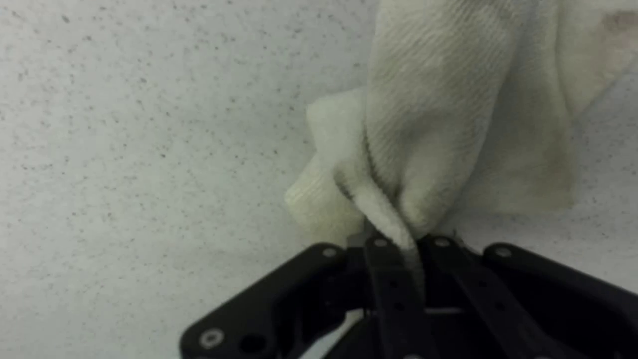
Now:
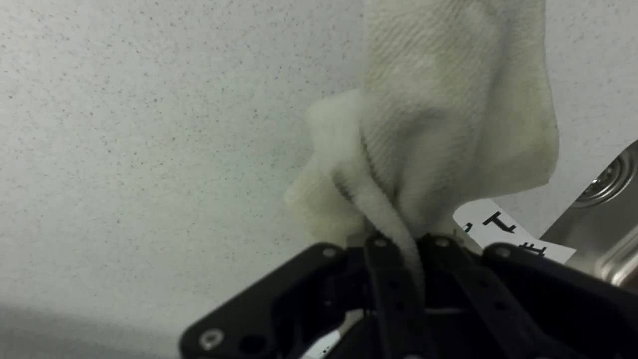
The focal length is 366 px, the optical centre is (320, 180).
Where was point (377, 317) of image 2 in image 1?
on the gripper
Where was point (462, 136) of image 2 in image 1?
moved
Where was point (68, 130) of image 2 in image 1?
[248, 186]
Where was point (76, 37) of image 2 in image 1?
[249, 34]
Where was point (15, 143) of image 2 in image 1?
[181, 221]
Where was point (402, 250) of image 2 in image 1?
on the gripper
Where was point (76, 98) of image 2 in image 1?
[256, 137]
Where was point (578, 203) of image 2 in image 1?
out of view
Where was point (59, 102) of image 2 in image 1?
[232, 149]
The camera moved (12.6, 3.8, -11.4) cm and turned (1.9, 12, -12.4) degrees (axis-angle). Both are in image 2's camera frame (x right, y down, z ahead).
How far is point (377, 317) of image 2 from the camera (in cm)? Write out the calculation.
Match in image 1: it moves with the camera, so can't triangulate
Estimated depth: about 8.5 cm
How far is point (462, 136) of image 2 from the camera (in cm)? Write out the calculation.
Match in image 1: it moved, so can't triangulate
Estimated depth: about 13.4 cm
